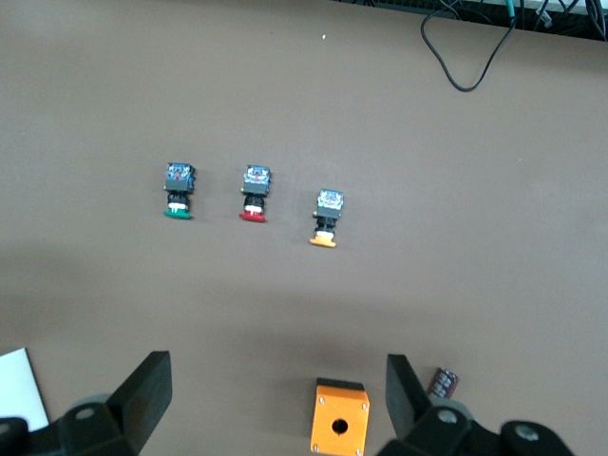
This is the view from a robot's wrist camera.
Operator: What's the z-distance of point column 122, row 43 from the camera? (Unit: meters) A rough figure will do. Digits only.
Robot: 0.56
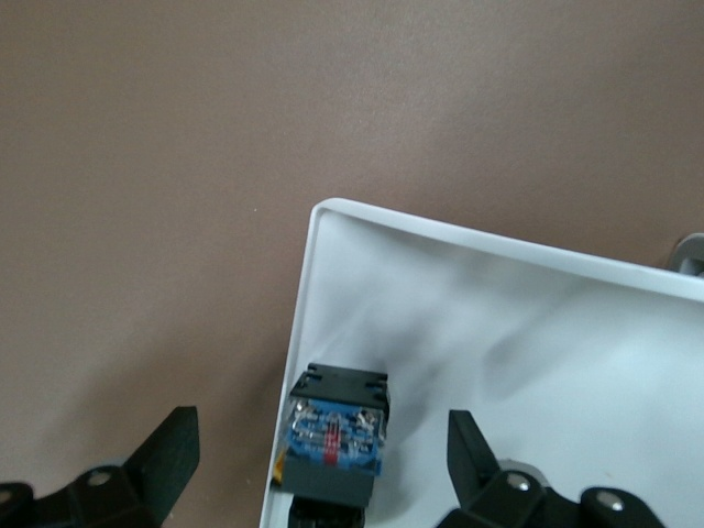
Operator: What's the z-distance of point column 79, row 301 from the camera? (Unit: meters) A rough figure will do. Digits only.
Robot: 0.26
